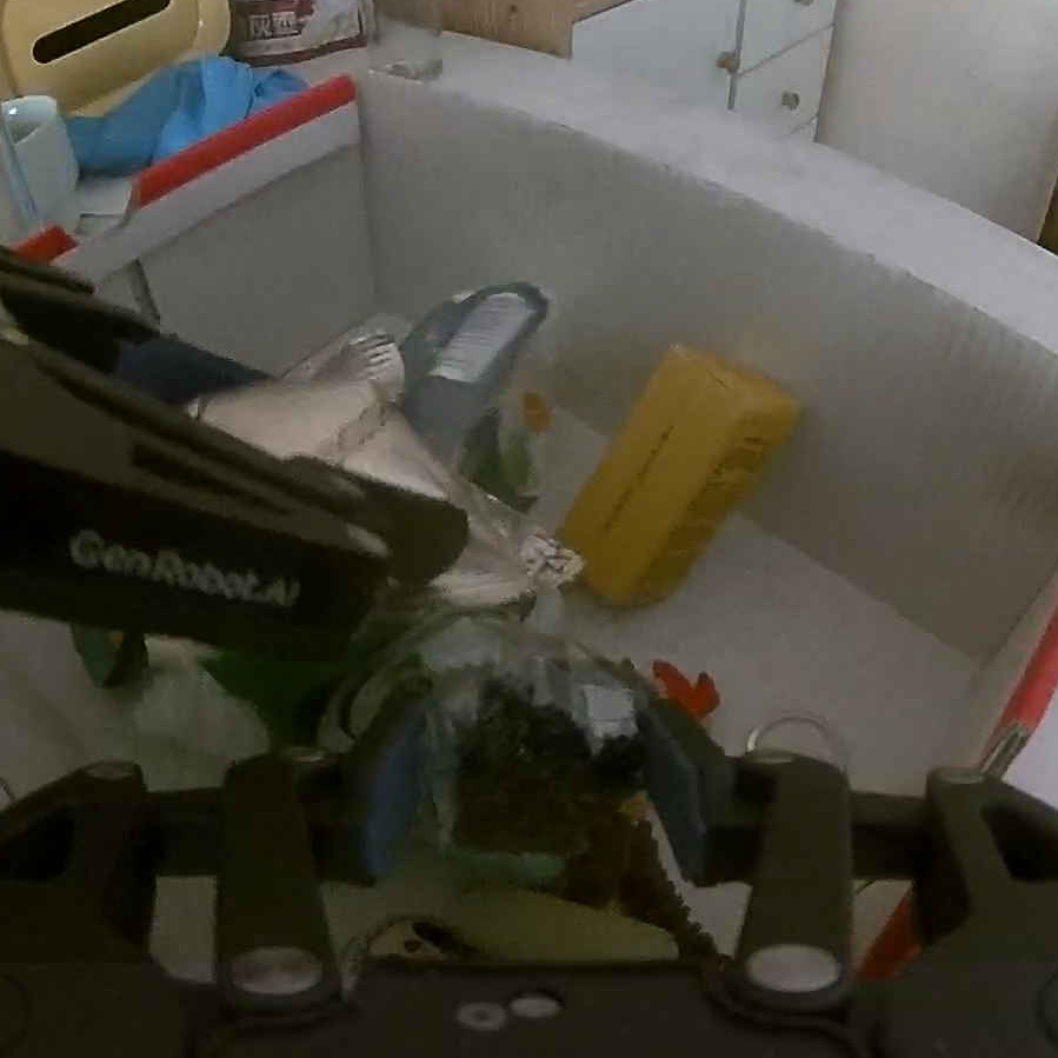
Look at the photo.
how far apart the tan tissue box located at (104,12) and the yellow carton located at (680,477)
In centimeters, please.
46.2
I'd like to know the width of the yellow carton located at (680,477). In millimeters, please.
37
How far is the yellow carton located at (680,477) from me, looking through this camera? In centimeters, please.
22.6
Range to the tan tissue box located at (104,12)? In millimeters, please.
418
